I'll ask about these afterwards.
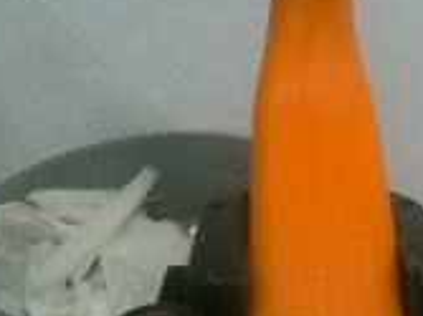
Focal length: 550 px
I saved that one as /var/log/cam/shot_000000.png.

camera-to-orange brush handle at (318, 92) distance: 11 cm.
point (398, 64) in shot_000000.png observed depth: 25 cm.
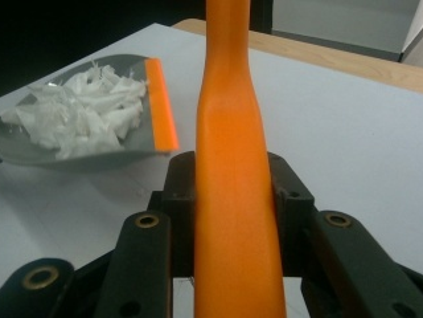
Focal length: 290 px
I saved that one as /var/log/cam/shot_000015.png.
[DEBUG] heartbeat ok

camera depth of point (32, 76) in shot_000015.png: 49 cm.
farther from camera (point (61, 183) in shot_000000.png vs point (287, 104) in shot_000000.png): Point (61, 183) in shot_000000.png.
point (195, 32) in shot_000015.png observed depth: 60 cm.
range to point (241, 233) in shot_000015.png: 8 cm.
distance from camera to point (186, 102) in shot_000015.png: 39 cm.
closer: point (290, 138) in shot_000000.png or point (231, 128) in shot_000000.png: Point (290, 138) in shot_000000.png.
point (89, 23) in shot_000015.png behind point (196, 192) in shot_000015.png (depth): 44 cm.
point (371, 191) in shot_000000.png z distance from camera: 9 cm.
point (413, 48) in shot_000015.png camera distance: 158 cm.
